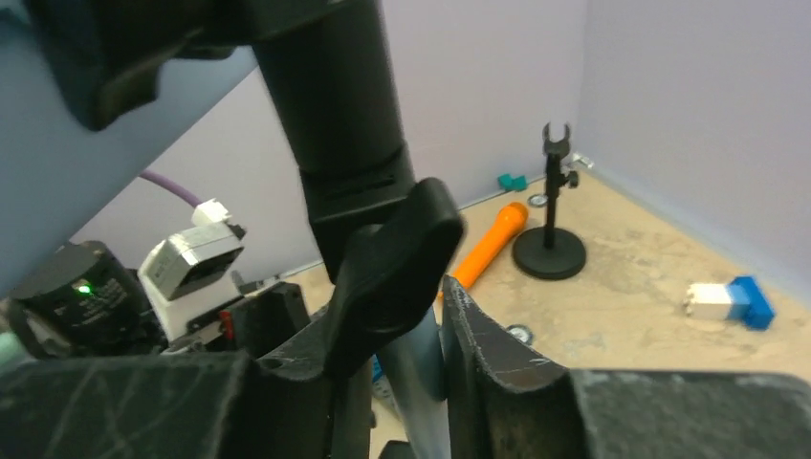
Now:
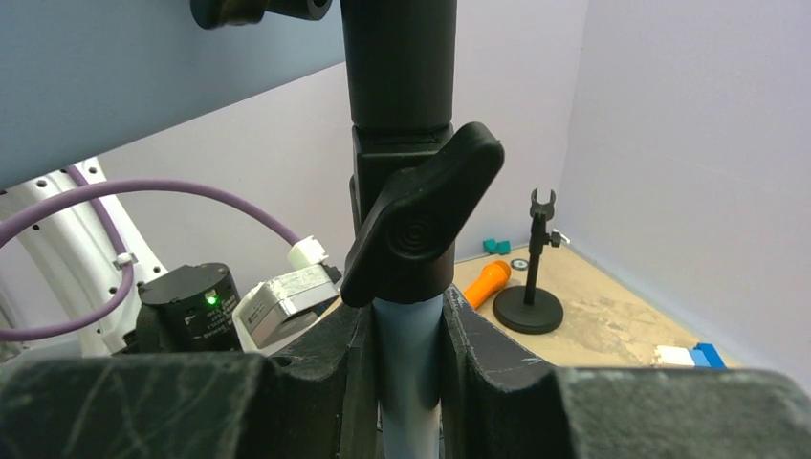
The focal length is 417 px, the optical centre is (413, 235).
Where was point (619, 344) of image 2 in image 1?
[648, 283]
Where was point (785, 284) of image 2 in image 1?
out of view
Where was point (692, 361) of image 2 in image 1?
[729, 299]
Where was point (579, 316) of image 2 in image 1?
[603, 255]
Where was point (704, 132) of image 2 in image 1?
[747, 30]
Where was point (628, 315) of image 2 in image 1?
[658, 247]
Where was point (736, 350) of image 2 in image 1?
[780, 277]
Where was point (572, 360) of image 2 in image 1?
[596, 305]
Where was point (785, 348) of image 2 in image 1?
out of view
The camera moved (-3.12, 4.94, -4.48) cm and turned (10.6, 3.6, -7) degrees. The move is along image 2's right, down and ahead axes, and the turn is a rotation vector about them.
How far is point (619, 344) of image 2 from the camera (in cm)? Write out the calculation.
Same point in image 1: (648, 283)
Lens distortion: small
Without the rotation = (648, 283) rotated by (-10.6, -3.6, 7) degrees = (612, 388)
Shift in y = 388 - 344 = 44 px
Pixels from centre = 388 - 235 = 153 px
Depth = (focal length · move down - pixels from centre · move ahead) / shift = (417 · 4.94 - 153 · (-4.48)) / 44 = (2059.98 - (-685.44)) / 44 = 2745.42 / 44 = 62.4 cm
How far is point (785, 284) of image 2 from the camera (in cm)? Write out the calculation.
Same point in image 1: out of view, so can't triangulate
Depth ≈ 53.7 cm
